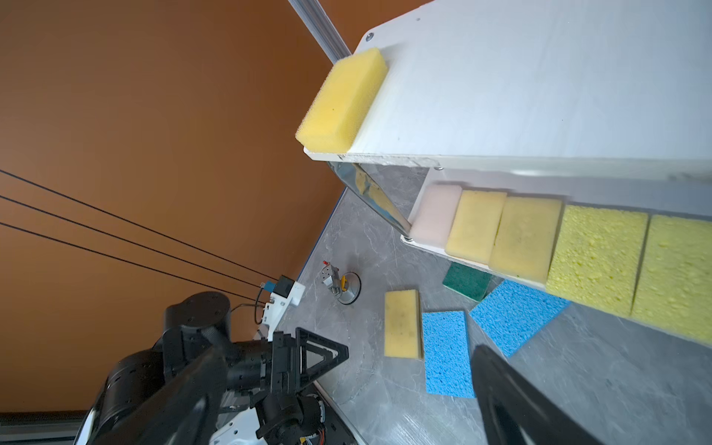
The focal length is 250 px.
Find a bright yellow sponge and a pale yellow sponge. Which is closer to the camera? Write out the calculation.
Bright yellow sponge: at (523, 249), depth ≈ 35.9 cm
Pale yellow sponge: at (599, 244), depth ≈ 31.4 cm
Comparison: 31.4 < 35.9
Answer: pale yellow sponge
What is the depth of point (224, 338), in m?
0.29
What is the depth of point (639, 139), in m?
0.12
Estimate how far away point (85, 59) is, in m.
0.42
